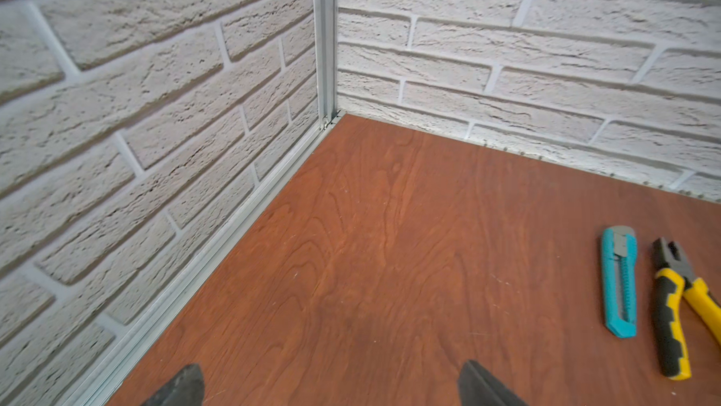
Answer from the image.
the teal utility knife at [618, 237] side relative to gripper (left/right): right
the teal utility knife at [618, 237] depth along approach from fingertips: 22.8 centimeters
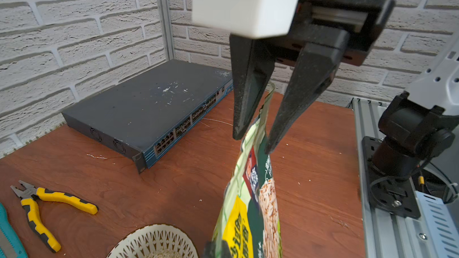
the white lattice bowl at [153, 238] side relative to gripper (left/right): left
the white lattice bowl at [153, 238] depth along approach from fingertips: 11.3 centimeters
